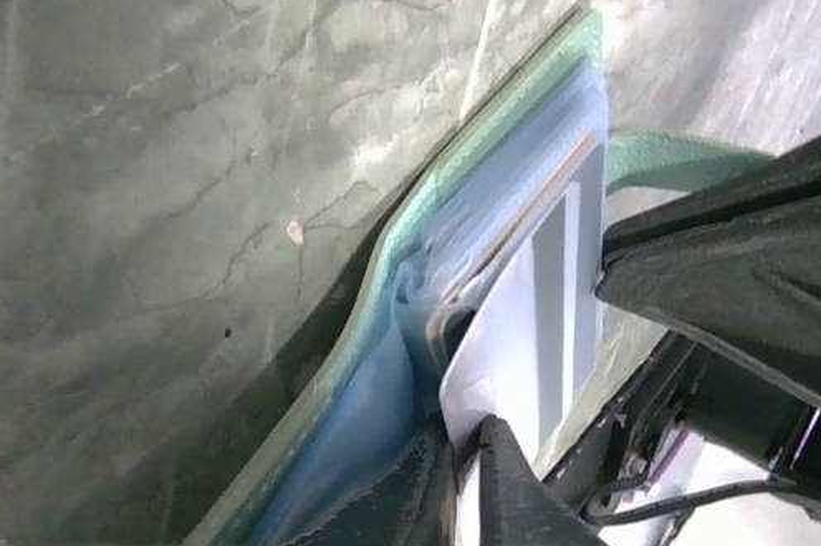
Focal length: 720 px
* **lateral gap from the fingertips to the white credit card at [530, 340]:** Right 1.2 cm.
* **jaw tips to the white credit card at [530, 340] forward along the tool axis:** 1.6 cm.
